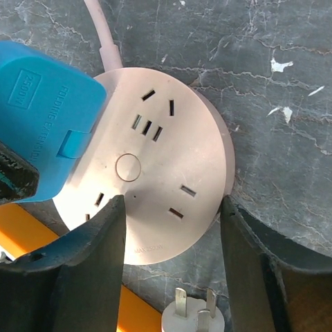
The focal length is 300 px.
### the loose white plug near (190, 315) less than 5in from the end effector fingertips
yes

